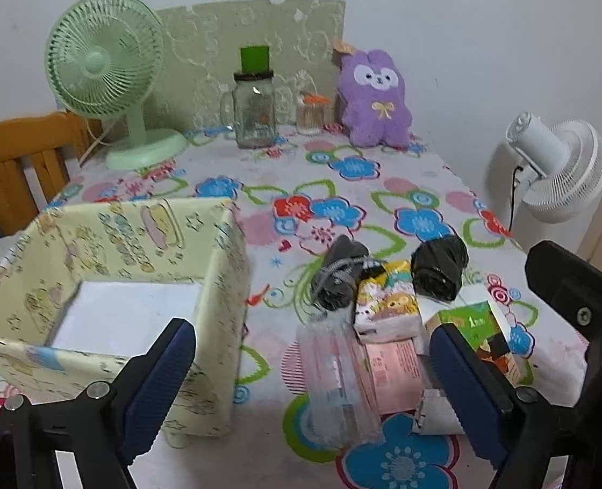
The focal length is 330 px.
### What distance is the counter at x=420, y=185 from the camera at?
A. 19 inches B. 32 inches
A.

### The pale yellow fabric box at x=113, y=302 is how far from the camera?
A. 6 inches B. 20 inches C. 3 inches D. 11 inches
D.

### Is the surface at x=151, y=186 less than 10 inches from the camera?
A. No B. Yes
A.

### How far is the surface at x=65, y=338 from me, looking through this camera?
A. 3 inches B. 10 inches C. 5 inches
B.

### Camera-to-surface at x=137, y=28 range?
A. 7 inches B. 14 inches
B.

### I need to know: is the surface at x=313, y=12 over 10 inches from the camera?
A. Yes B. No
A.

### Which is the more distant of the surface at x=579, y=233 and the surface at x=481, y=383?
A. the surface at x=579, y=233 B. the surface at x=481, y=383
A.

